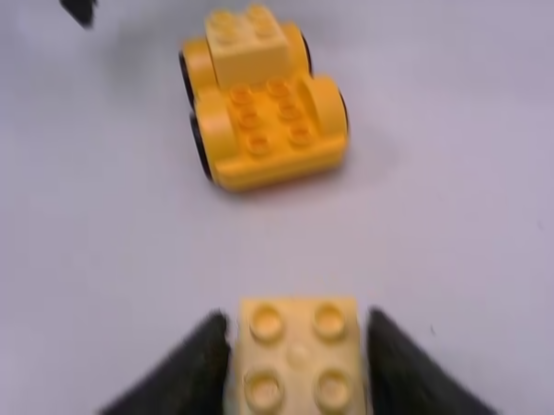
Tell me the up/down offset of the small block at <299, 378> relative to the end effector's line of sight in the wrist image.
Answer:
Down by 6 millimetres
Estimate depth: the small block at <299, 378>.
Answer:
~89 millimetres
